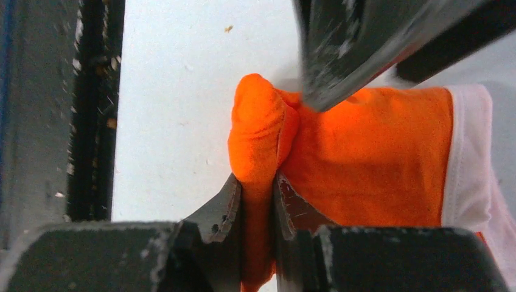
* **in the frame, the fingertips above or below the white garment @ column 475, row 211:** above
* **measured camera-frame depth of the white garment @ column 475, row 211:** 131 millimetres
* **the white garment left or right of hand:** right
